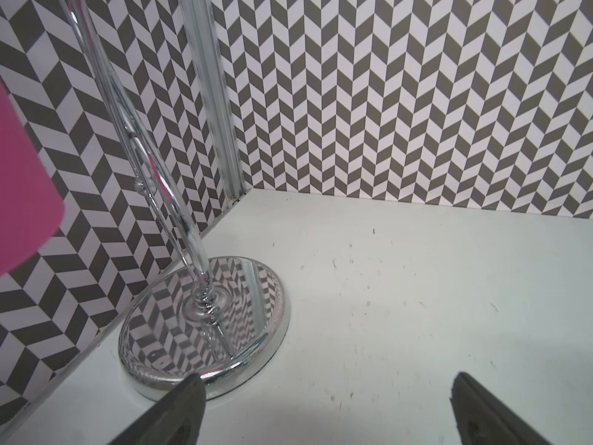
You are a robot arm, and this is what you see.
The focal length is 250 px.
Query: Can you measure pixel (156, 138) to pixel (121, 183)? In m, please. Round it.
Result: Pixel (156, 138) and pixel (121, 183) sit about 0.09 metres from each other.
Query: Give me the depth of pixel (547, 59). In m, please. Round it.
Result: Along the camera's viewing axis, pixel (547, 59) is 0.33 metres out.
Query: How far from the camera would you say pixel (139, 73) is? In m, please. Round it.
Result: From the viewpoint of this photo, pixel (139, 73) is 0.34 metres away.
Query: Quick sanity check: pixel (121, 183) more than 0.75 metres out from the camera?
Result: no
Query: Please give distance of pixel (560, 175) from pixel (547, 59). In m, please. Round it.
Result: The distance separating pixel (560, 175) and pixel (547, 59) is roughly 0.17 metres.
Query: Checking: how far is pixel (156, 138) from my camera right now? In m, please. Round it.
Result: The z-distance from the camera to pixel (156, 138) is 0.38 metres.
Query: Compute the depth of pixel (560, 175) in camera coordinates. In m, please. Round it.
Result: From the lens, pixel (560, 175) is about 0.38 metres away.
Query: How far away from the viewer does pixel (343, 80) sit? In m, please. Round it.
Result: Seen from the camera, pixel (343, 80) lies at a depth of 0.40 metres.
